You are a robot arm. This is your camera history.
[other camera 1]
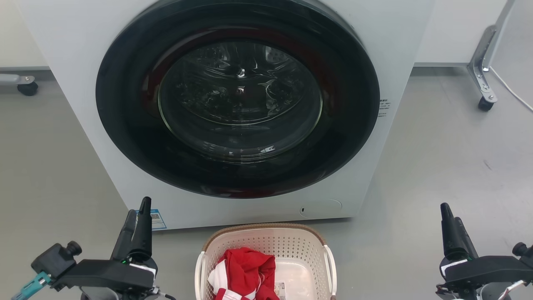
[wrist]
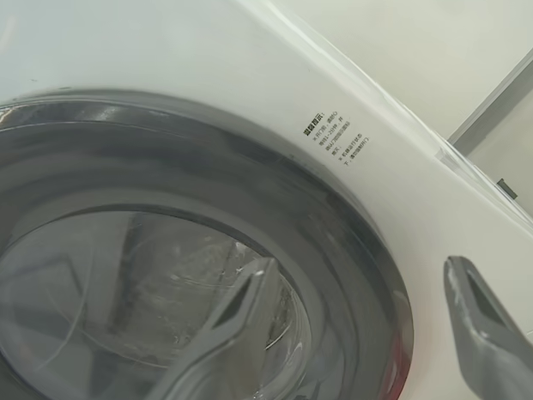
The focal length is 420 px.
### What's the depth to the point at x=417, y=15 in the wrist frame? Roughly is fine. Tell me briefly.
Estimated at 33 inches.

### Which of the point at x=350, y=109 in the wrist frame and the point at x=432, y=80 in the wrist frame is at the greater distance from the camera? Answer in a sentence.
The point at x=432, y=80 in the wrist frame is the more distant one.

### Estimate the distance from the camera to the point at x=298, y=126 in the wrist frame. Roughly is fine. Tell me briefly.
Looks like 14 inches.

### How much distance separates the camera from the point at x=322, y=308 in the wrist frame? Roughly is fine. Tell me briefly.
About 16 inches from the camera.

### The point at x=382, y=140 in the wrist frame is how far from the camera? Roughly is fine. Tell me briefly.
Roughly 14 inches.

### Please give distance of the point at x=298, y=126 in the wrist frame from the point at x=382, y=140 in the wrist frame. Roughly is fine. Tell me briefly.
Estimated: 3 inches.

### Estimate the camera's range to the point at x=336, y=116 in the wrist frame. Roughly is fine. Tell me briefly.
Roughly 14 inches from the viewpoint.

